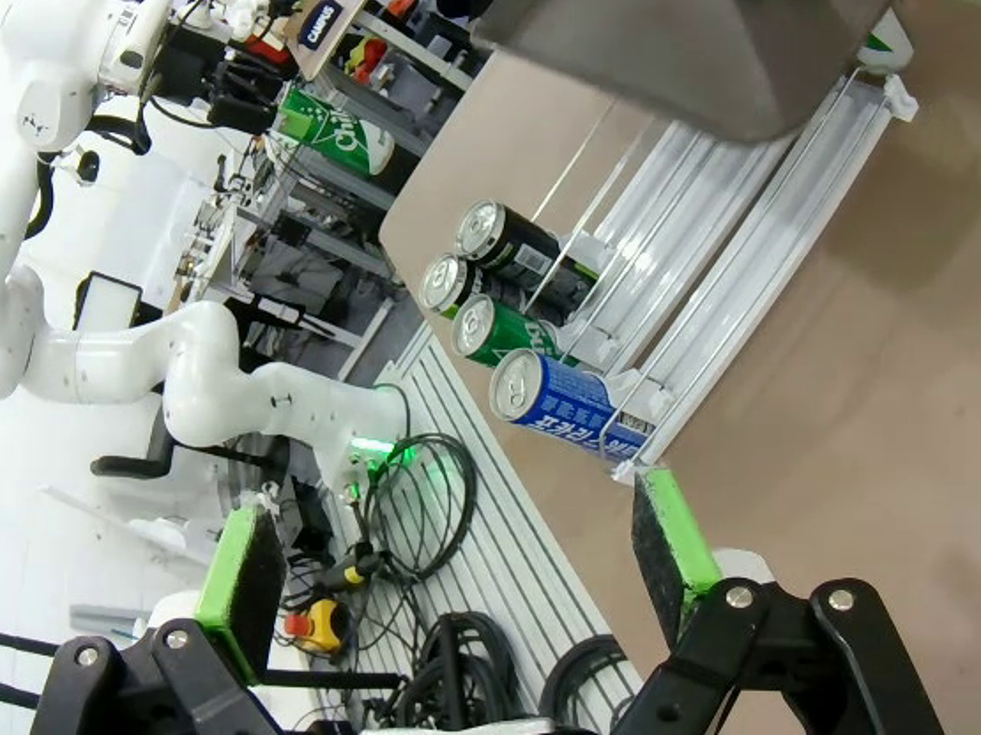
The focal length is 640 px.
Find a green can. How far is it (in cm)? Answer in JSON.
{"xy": [490, 329], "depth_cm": 48.1}
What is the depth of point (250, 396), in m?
0.90
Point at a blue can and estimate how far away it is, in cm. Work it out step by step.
Position in the image: (541, 394)
Opposite edges: (559, 438), (585, 372)
Size in pixels = √((585 - 559)² + (438 - 372)²) = 71 px
Actual size ≈ 5.0 cm
Distance from the camera = focal length × actual size / size in pixels = 640 × 5.0 / 71 = 45.1 cm
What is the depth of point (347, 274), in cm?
345.6
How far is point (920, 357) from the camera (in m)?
0.36
